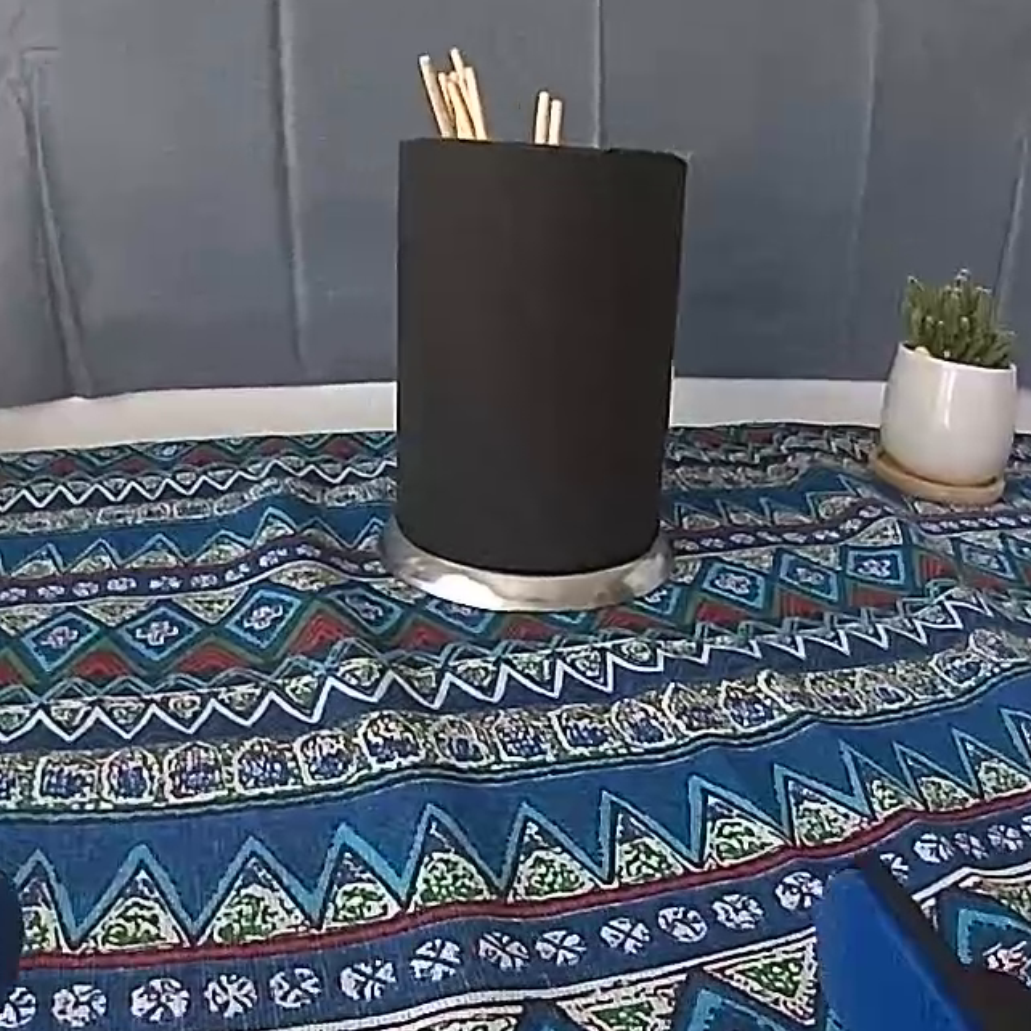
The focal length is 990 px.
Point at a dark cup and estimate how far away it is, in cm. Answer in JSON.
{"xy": [538, 257], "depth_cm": 31.0}
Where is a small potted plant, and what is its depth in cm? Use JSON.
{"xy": [948, 402], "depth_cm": 46.2}
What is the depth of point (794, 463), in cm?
50.8
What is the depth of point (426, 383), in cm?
35.1
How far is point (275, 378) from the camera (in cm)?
63.3
